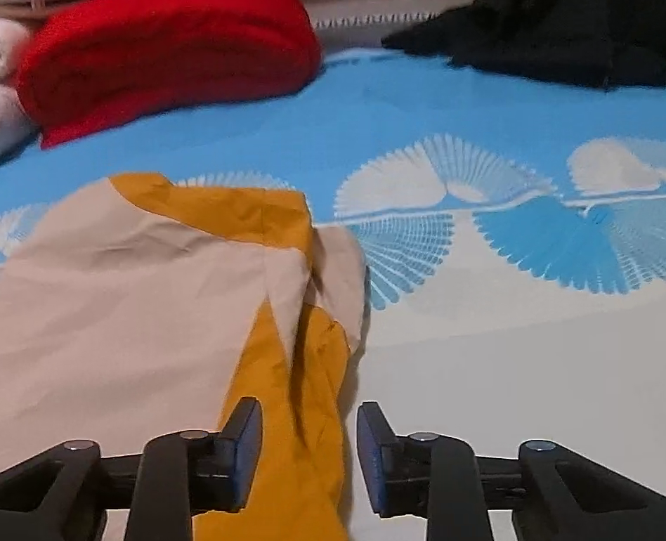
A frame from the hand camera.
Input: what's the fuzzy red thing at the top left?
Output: a rolled or folded blanket or towel
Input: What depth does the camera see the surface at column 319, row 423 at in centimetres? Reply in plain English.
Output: Measured from the camera, the surface at column 319, row 423 is 32.7 centimetres away.
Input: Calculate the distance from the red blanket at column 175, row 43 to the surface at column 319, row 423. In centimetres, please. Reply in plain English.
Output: distance from the red blanket at column 175, row 43 to the surface at column 319, row 423 is roughly 75.7 centimetres
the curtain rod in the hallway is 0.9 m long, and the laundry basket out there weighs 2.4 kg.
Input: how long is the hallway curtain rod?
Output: 0.9 m
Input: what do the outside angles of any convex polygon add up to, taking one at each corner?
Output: they always add up to 360 degrees.
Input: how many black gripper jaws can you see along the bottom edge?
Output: two jaws
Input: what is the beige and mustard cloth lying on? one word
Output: sheet
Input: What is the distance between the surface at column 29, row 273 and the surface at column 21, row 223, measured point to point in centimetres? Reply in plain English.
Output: The Euclidean distance from the surface at column 29, row 273 to the surface at column 21, row 223 measures 36.3 centimetres.
